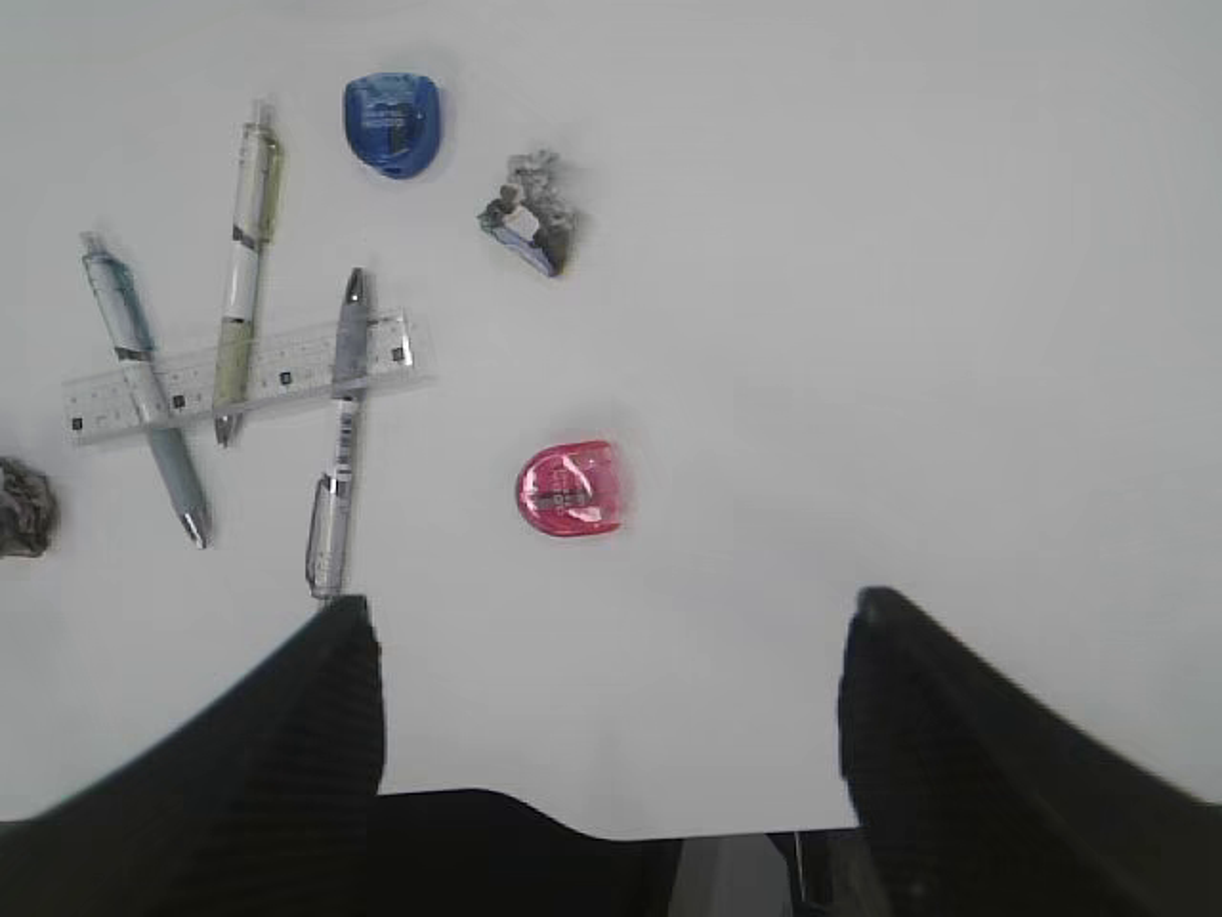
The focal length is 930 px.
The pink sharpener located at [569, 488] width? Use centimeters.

4.0 cm

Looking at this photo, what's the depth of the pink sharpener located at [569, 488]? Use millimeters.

366 mm

